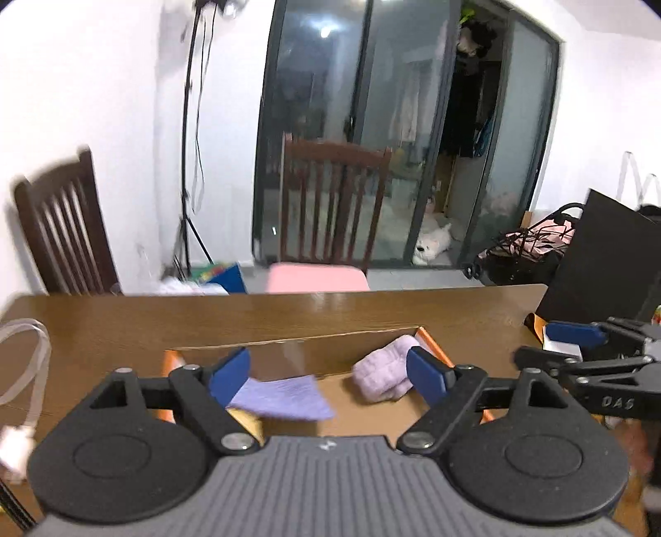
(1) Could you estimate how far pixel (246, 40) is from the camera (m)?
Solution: 1.270
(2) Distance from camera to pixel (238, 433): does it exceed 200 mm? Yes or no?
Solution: No
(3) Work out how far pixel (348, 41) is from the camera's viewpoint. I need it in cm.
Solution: 150.2
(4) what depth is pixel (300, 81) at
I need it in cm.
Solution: 159.0
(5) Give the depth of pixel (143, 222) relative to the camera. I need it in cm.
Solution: 141.0
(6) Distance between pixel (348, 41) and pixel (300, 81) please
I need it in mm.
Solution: 415
